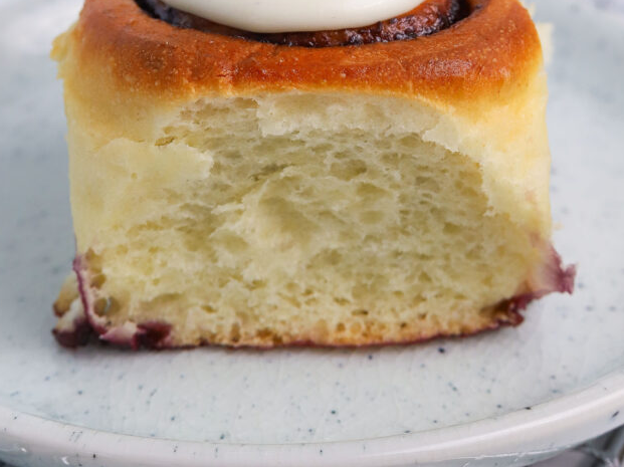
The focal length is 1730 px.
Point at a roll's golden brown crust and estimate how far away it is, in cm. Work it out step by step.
Pixel: (306, 177)
Opposite edges: (73, 185), (548, 165)
Span in pixels = sqrt((548 - 73)**2 + (185 - 165)**2) = 475 px
Real span ~ 7.5 cm
Depth = focal length * real span / span in pixels = 1730 * 7.5 / 475 = 27.3 cm
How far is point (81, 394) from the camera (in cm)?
26.1
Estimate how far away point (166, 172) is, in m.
0.268
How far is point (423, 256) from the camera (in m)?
0.280
